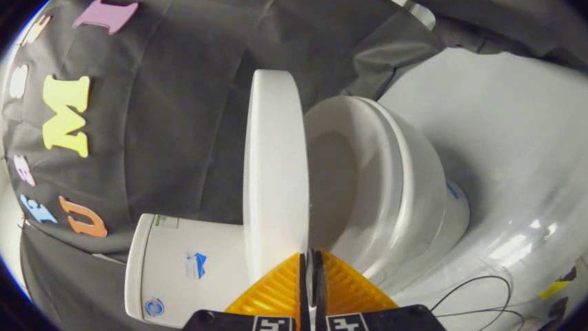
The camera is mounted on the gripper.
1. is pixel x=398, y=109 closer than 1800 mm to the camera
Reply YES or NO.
YES.
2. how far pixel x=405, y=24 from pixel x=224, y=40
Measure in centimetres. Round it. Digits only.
70
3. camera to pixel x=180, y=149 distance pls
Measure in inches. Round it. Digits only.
35
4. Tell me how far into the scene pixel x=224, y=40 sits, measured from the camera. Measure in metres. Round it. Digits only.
0.68
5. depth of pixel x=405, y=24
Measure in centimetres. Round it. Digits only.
61
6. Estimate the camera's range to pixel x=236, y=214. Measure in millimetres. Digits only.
1198
